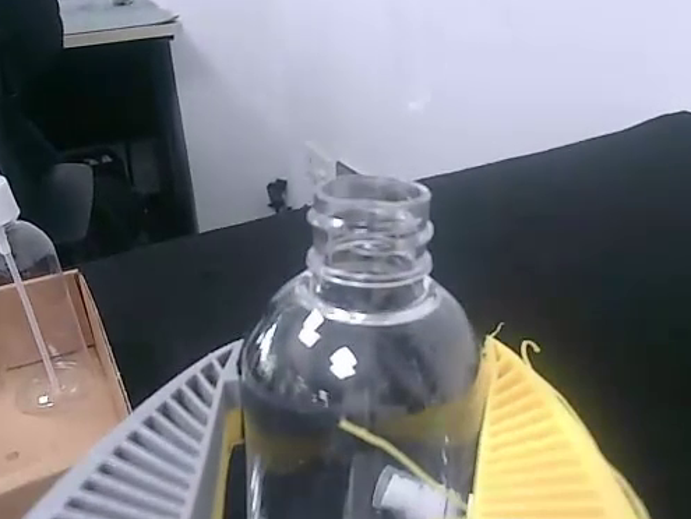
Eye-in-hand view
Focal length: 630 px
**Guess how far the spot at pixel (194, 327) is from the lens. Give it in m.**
approx. 0.406 m

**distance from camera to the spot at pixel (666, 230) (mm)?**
approx. 508 mm

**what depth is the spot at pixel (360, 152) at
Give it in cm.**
approx. 151.0 cm

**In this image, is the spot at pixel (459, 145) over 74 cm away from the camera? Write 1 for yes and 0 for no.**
1

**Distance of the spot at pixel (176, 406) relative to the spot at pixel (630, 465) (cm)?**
approx. 25.4 cm

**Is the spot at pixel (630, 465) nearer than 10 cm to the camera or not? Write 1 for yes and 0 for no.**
0

